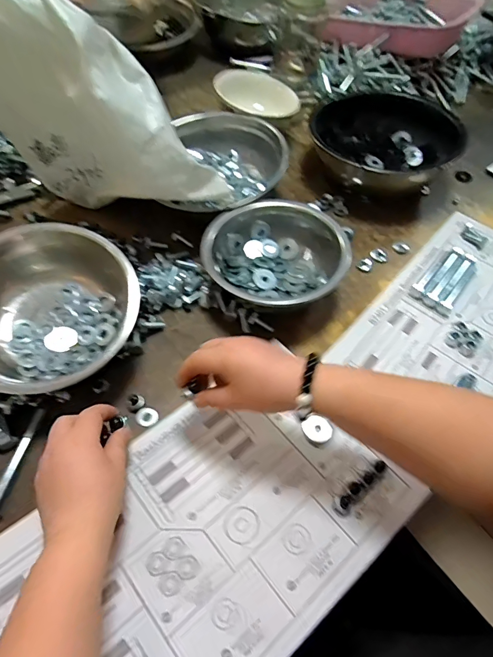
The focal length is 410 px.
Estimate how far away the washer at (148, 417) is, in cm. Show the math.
Edges: (134, 417), (159, 417)
Actual size ≈ 2.6 cm
Apparent size = 159 - 134 = 25 px
Depth = focal length · actual size / apparent size = 410 · 2.6 / 25 = 42.6 cm
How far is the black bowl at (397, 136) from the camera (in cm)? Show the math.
Edges: (309, 130), (467, 144)
Actual size ≈ 26.0 cm
Apparent size = √((467 - 309)² + (144 - 130)²) = 159 px
Depth = focal length · actual size / apparent size = 410 · 26.0 / 159 = 67.0 cm
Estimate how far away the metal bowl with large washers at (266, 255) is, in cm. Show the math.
Edges: (199, 255), (352, 255)
Actual size ≈ 19.4 cm
Apparent size = 352 - 199 = 153 px
Depth = focal length · actual size / apparent size = 410 · 19.4 / 153 = 52.0 cm
